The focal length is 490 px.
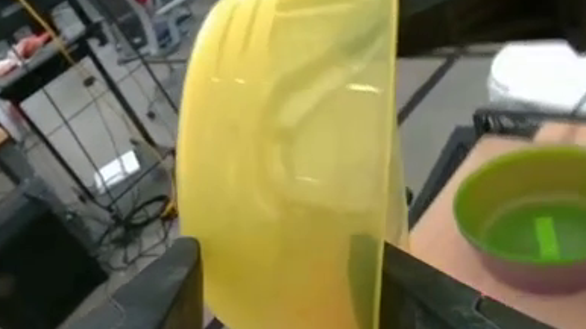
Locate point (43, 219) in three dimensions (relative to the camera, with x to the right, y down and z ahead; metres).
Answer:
(-1.093, 0.239, 2.043)

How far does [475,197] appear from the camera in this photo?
15.94 inches

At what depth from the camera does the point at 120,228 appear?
2592mm

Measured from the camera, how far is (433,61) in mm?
2797

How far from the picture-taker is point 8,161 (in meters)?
2.246

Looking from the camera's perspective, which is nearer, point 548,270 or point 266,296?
point 266,296

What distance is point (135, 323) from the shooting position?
2.48 inches

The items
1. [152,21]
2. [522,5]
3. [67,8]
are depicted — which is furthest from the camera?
[152,21]

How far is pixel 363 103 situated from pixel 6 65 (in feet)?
8.886

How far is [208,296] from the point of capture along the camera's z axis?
4.28 inches

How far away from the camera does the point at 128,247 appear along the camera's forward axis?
2422mm

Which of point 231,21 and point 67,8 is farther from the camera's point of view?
point 67,8

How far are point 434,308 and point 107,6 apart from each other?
3584mm

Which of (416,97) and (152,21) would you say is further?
(152,21)

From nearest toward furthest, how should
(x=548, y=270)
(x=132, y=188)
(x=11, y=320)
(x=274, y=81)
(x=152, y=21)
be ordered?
(x=274, y=81), (x=548, y=270), (x=11, y=320), (x=132, y=188), (x=152, y=21)

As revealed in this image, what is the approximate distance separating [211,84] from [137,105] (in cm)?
361.8

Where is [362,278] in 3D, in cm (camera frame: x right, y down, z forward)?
(1.3, 2.2, 9.4)

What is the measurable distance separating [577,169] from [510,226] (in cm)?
6.3

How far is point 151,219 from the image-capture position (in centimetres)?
254.6

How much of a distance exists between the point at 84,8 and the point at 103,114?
1.005 m

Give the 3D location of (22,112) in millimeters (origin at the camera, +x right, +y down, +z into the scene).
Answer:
(-1424, -272, 2450)

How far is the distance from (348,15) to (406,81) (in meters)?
2.777

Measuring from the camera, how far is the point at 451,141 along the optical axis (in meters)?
1.222
